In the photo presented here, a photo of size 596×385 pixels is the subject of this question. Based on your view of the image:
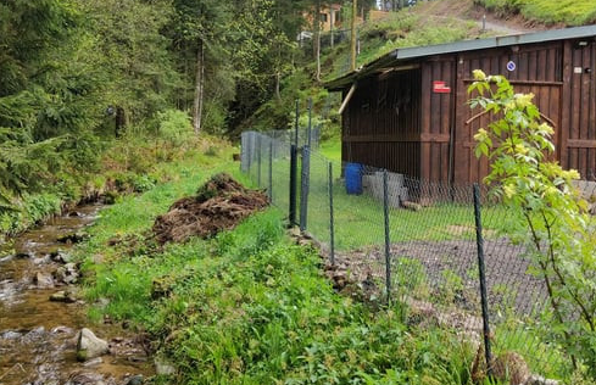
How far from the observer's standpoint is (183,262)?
27.7ft

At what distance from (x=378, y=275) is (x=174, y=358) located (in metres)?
2.32

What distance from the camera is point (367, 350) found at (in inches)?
171

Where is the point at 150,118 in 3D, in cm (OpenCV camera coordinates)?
(-628, -320, 2268)

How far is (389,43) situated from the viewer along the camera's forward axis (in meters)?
33.3

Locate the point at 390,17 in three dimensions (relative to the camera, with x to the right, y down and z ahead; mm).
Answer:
(6981, -13170, 37627)

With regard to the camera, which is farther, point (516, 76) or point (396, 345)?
point (516, 76)

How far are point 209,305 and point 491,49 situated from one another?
26.8 ft

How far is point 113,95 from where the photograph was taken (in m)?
17.9

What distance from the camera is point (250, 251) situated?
770 cm

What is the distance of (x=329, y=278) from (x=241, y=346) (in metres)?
1.55

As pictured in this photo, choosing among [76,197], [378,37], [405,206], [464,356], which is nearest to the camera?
[464,356]

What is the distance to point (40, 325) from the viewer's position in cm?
695

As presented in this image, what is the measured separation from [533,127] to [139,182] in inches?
655

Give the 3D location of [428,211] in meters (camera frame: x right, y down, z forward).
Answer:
(1.84, 0.26, 7.18)

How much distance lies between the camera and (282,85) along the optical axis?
120ft

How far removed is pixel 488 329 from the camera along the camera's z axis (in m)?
3.43

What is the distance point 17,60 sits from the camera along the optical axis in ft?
21.3

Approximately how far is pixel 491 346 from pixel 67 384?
406 cm

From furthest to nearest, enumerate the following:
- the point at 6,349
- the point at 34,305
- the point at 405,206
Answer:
the point at 405,206 → the point at 34,305 → the point at 6,349

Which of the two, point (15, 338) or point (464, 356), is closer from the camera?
point (464, 356)

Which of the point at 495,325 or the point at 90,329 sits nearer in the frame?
the point at 495,325

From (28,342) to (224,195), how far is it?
17.9ft
